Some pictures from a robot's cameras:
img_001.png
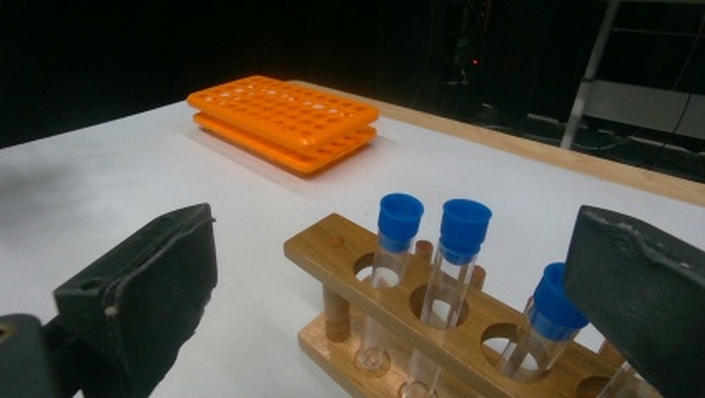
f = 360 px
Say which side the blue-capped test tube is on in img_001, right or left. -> Right
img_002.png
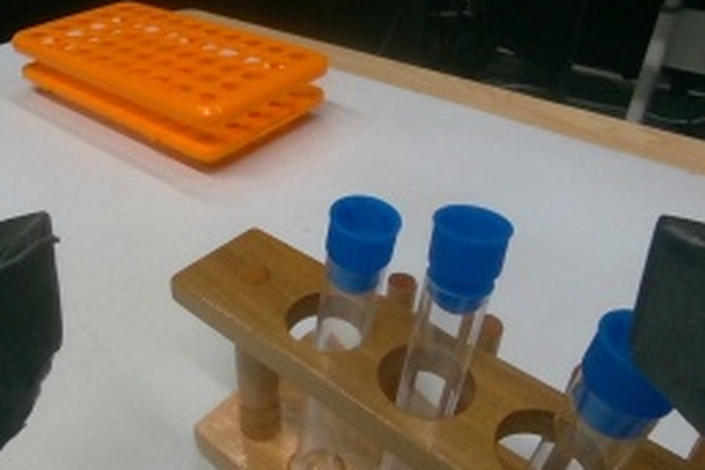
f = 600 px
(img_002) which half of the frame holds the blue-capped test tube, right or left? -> Right
